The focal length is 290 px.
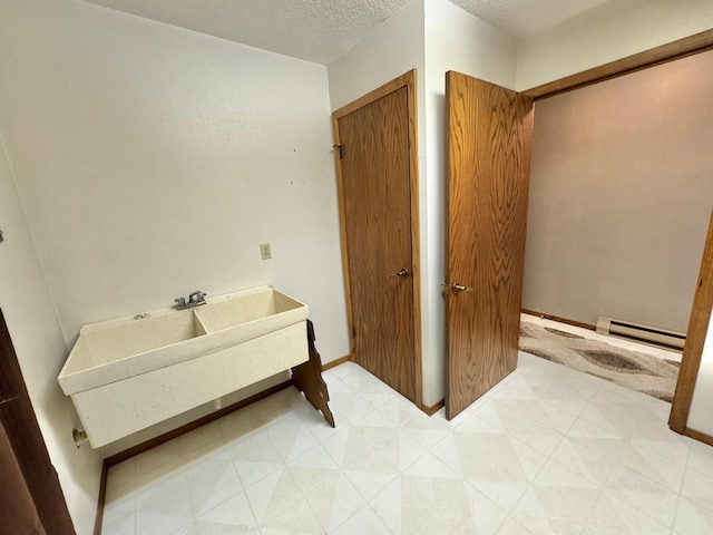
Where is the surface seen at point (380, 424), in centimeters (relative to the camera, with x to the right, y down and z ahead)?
(14, 95, 176)

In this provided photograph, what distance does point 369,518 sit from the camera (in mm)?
1240

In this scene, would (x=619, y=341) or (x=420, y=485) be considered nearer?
(x=420, y=485)

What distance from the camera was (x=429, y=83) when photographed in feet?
4.69

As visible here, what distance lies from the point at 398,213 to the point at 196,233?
1176 mm

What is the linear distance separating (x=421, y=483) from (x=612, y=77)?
7.58ft

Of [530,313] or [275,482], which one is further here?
[530,313]

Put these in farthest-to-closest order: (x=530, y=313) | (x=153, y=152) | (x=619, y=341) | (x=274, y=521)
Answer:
(x=530, y=313), (x=619, y=341), (x=153, y=152), (x=274, y=521)

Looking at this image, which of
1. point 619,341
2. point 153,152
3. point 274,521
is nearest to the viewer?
point 274,521

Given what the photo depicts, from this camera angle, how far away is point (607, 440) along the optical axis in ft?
5.06

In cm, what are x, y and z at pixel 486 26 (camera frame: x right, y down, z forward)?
(73, -135, 164)

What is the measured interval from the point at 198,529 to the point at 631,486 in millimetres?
1903

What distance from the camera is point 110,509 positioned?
1.36 m

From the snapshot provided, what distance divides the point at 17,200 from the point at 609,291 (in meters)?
4.04

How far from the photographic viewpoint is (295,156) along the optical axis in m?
1.95

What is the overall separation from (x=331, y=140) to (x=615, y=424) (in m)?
2.47

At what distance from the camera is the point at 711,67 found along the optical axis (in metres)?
2.00

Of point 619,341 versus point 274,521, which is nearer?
point 274,521

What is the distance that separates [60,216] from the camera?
1348 mm

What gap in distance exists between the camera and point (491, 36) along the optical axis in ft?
5.51

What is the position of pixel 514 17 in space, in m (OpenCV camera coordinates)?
(0.86, -1.36, 1.59)

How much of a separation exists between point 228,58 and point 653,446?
3.07 meters

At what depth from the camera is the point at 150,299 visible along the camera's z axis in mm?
1597
